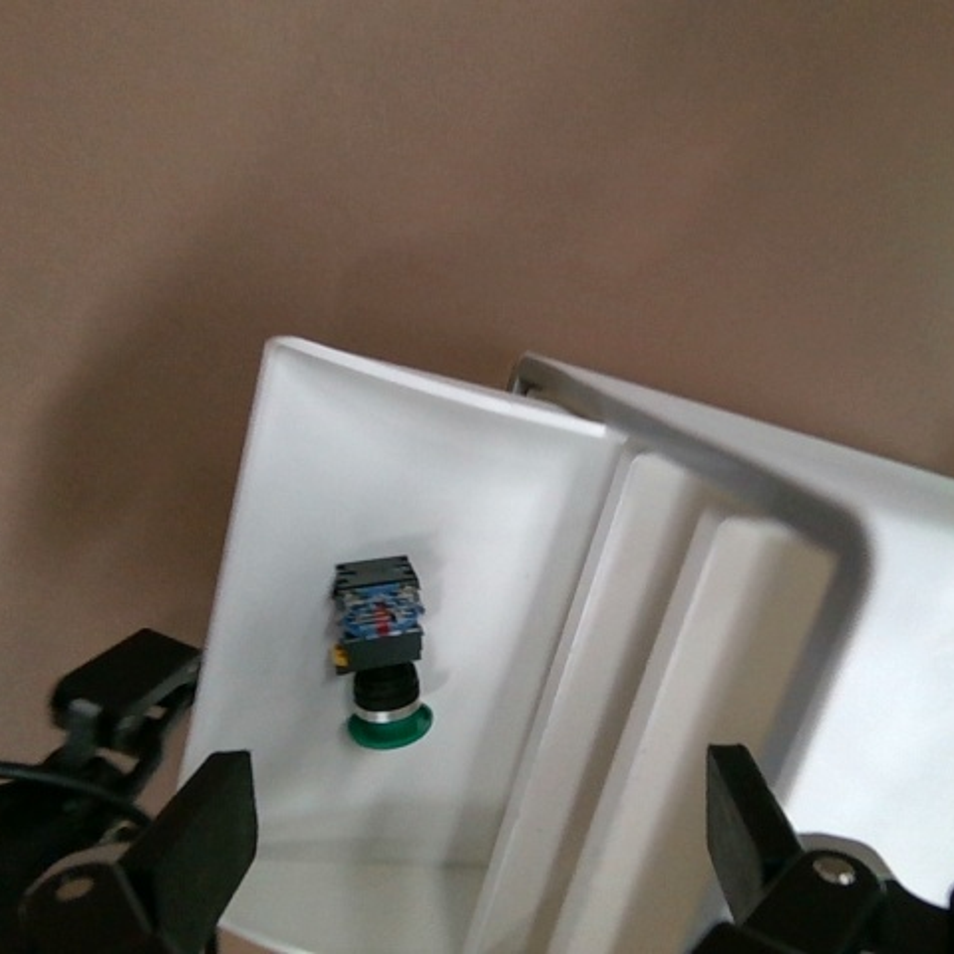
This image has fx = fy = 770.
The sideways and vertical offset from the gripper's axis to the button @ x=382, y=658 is 5.0 centimetres left and 3.4 centimetres down.
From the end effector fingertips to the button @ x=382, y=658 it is 16.8 centimetres.
